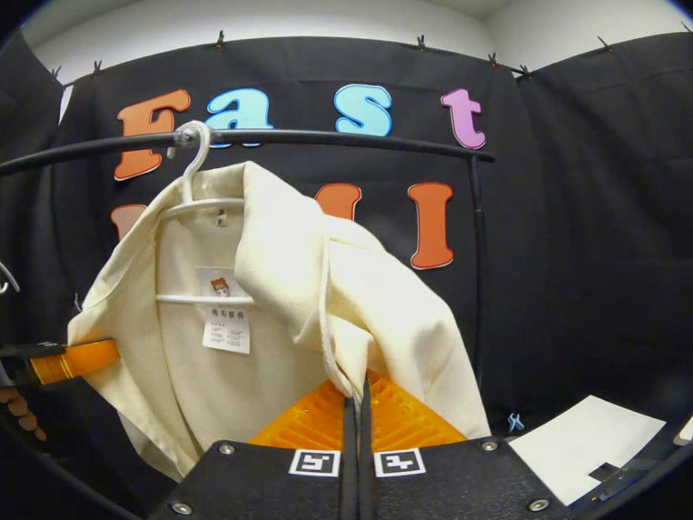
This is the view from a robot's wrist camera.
The photo places the spot at 300,105 at a depth of 0.796 m.
The camera sees the dark rail near 315,139 at a depth of 0.303 m.
The range offset of the spot at 398,124 beyond the spot at 237,197 is 0.638 m.
The camera is separated from the spot at 535,369 by 1.042 m.
The spot at 536,66 lies at roughly 0.921 m from the camera.
In camera coordinates, the spot at 353,216 has a depth of 0.821 m.
